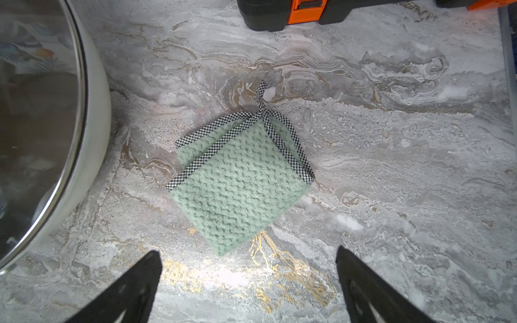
Can I get the width of the mint-green gingham-edged cloth at (246, 176)? Answer: Best guess: 15.5 centimeters.
